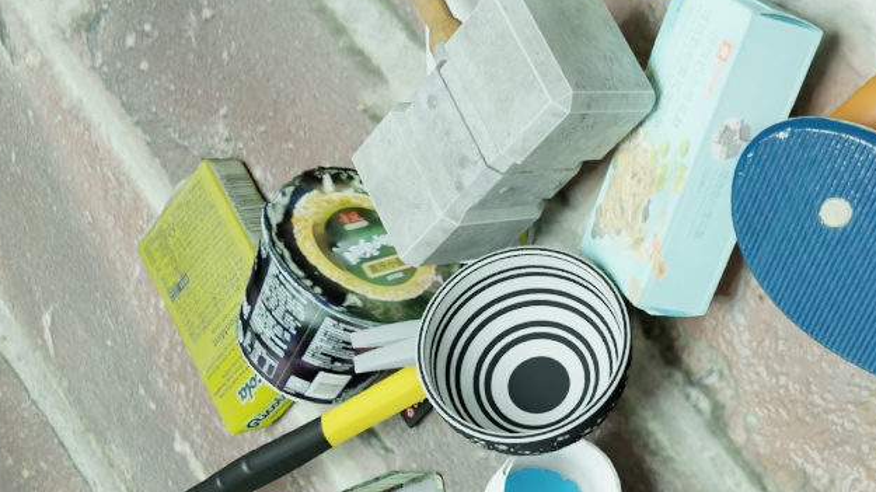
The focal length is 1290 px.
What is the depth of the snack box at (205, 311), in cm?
96.6
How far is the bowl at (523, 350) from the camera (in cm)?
73.4
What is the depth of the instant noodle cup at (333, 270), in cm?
85.2
